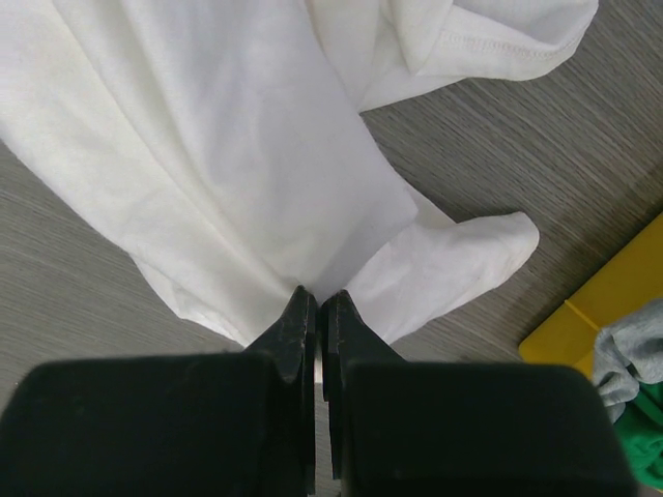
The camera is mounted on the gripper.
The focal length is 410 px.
**Question:** For my depth test, please say which of the spot at (46, 320) and the spot at (223, 78) is the farther object.
**Answer:** The spot at (46, 320).

**Question:** Tell me the distance between the spot at (46, 320) and the spot at (513, 345).
**Answer:** 30.4 centimetres.

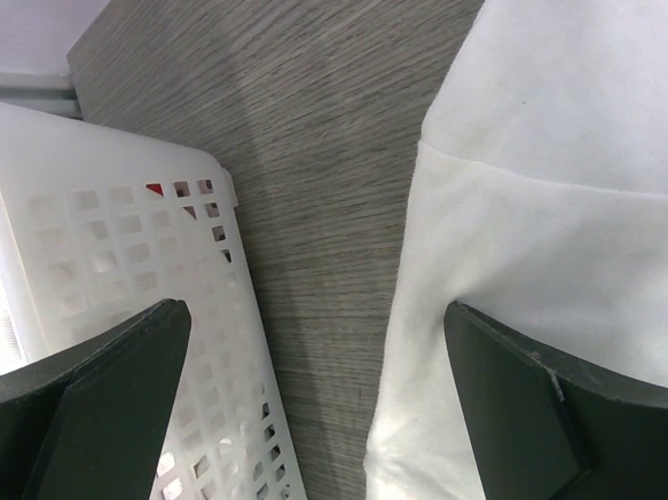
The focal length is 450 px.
**Question:** For my depth test, please say which of the spot at (159, 2) and the spot at (379, 103) is the farther object.
**Answer:** The spot at (159, 2).

**Question:** Tell me the distance between the spot at (242, 149) and the spot at (101, 160).
**Answer:** 6.8 centimetres.

